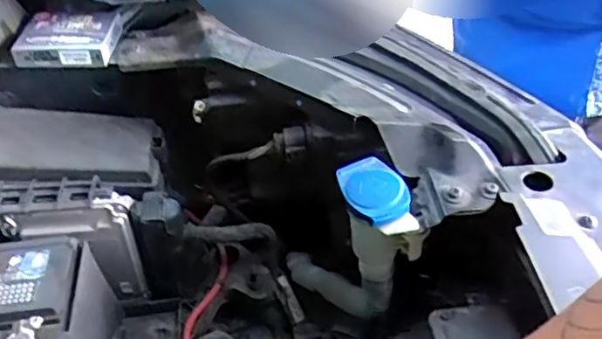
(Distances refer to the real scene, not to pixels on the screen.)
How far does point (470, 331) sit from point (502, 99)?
9.48 inches

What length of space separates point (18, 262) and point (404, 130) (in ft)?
1.283

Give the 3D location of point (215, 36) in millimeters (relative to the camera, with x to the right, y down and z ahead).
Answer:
(-98, -151, 691)

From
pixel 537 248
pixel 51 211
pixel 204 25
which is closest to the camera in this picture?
pixel 537 248

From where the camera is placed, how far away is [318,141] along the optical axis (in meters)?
0.639

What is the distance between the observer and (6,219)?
644 mm

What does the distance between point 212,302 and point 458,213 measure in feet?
1.133

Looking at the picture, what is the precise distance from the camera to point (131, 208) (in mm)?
663

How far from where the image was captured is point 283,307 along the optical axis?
32.63 inches

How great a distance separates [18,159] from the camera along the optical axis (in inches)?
26.64

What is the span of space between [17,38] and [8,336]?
345mm

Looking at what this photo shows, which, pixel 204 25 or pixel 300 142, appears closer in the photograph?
pixel 300 142

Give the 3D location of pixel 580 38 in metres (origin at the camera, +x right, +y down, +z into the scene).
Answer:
(0.377, -0.177, 0.821)

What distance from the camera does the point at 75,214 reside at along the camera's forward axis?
2.082 feet

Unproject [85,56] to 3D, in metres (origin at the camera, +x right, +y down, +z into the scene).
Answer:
(-0.239, -0.126, 0.678)

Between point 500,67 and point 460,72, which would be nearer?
point 460,72

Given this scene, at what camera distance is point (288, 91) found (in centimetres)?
63.8

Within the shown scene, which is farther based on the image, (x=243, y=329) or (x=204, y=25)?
(x=243, y=329)

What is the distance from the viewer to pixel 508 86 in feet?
2.163

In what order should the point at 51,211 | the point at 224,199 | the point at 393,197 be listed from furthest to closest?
the point at 224,199
the point at 51,211
the point at 393,197

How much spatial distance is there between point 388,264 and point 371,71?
0.208 meters

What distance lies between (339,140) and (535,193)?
19.4cm

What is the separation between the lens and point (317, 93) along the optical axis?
0.627 meters
